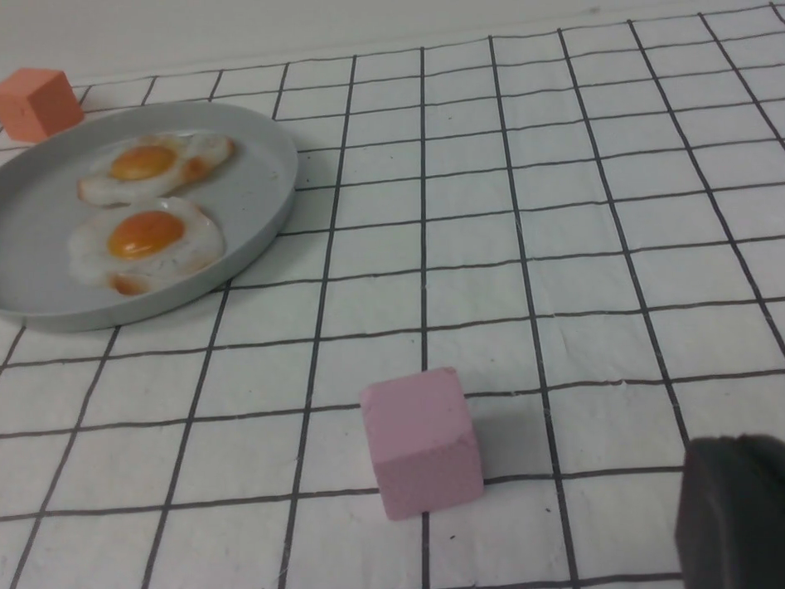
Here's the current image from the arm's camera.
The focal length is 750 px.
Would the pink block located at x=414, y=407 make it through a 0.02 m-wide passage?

no

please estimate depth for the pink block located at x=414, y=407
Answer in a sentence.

The pink block located at x=414, y=407 appears at a camera distance of 0.254 m.

